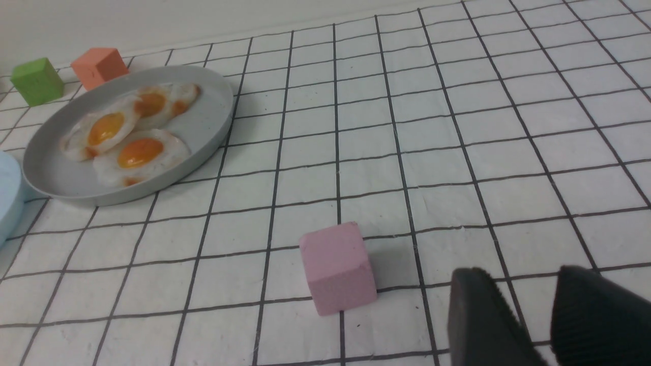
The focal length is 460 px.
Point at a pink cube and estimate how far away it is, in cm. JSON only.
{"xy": [338, 266], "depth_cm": 24.3}
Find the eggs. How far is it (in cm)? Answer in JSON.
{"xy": [122, 137], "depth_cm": 40.2}
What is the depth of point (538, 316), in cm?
24.4
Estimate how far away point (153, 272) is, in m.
0.31
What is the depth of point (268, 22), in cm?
54.6
